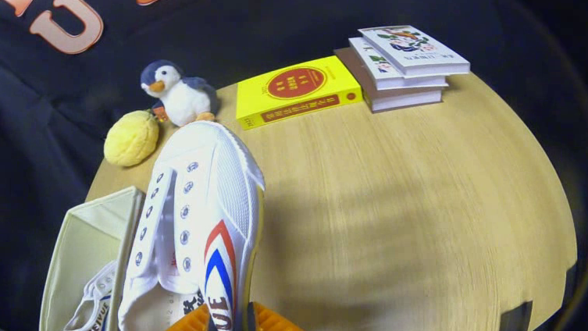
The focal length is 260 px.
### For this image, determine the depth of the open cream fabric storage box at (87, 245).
30.5 centimetres.

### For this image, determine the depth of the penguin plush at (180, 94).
54.9 centimetres.

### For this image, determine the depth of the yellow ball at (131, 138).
54.5 centimetres.

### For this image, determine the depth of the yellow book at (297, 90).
53.2 centimetres.

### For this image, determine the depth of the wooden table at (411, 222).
31.7 centimetres.

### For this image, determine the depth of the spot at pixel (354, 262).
30.2 centimetres.

